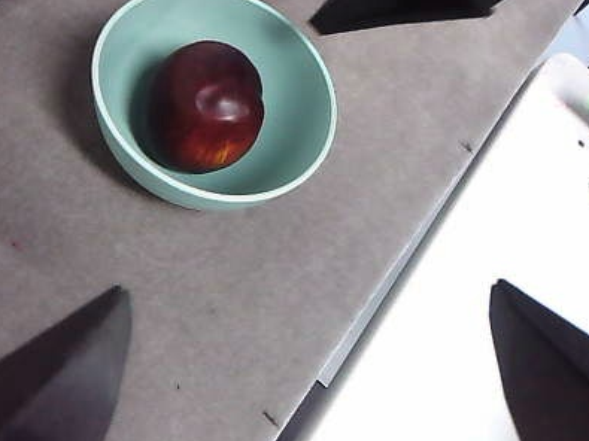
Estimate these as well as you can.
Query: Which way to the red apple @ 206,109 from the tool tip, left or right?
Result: Left
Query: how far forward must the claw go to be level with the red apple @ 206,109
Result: Approx. 19.6 cm
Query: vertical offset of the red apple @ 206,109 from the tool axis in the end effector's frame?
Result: 2.7 cm down
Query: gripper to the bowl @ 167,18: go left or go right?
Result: Left
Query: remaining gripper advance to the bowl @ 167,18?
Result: Approx. 25.1 cm
